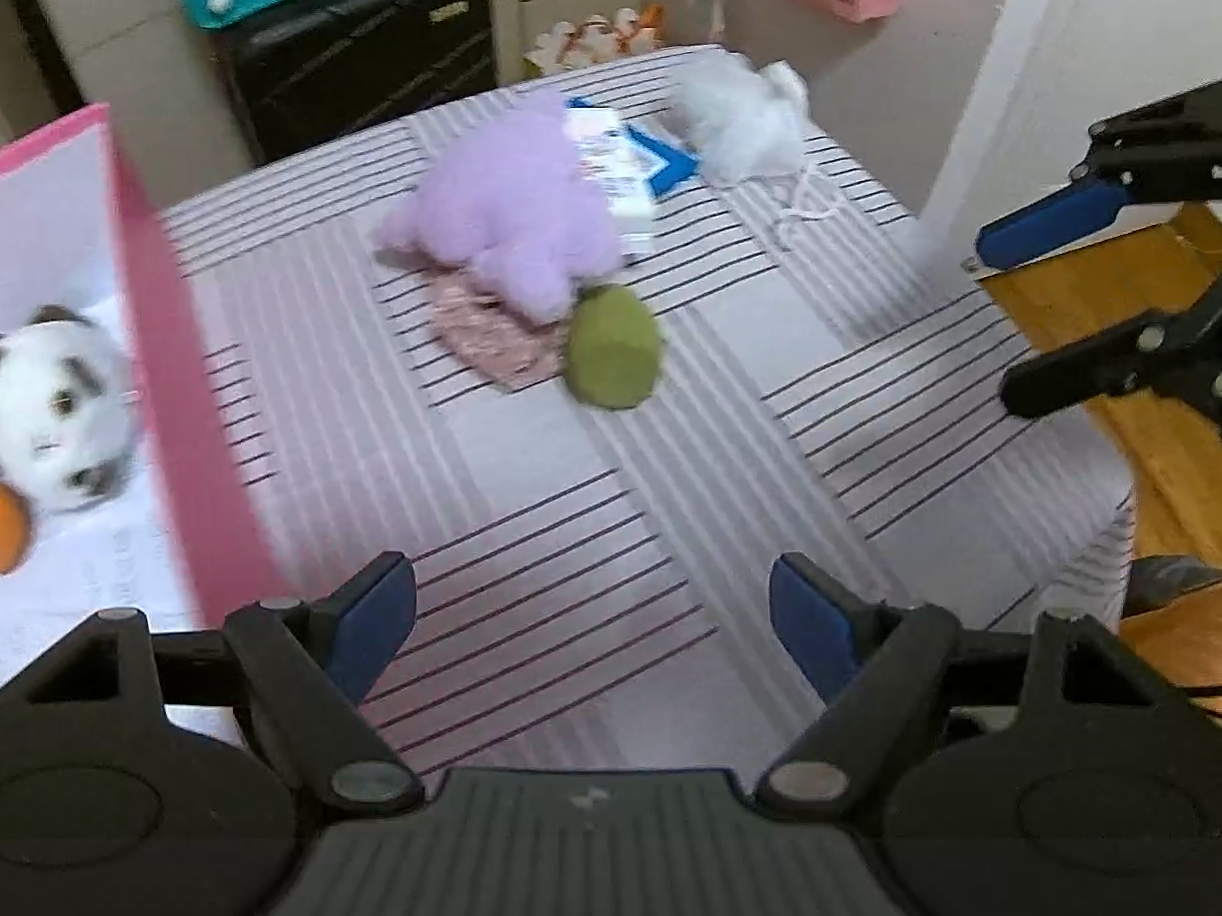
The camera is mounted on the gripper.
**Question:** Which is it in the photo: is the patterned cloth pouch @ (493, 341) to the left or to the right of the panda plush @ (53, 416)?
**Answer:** Right

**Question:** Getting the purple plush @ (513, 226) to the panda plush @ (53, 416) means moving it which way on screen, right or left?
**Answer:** Left

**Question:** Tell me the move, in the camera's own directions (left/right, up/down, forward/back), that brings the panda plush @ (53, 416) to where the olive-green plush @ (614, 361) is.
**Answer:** Right by 8.4 in, up by 0.8 in, forward by 2.3 in

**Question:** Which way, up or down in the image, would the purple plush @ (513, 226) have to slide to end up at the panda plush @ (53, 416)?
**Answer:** Down

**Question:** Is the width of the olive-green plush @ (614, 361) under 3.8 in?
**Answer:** Yes

